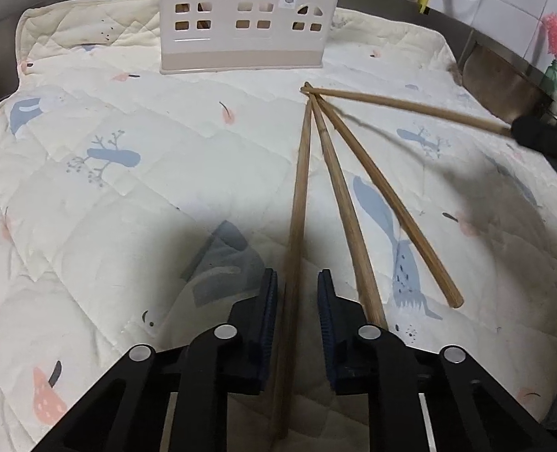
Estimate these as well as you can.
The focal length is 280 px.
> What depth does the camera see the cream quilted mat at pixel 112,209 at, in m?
0.141 m
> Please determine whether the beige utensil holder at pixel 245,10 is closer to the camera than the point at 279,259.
no
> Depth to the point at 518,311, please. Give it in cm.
12.8 cm
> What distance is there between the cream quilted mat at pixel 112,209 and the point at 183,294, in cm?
6.8 cm
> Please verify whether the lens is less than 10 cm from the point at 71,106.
no
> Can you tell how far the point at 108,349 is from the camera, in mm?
98 mm
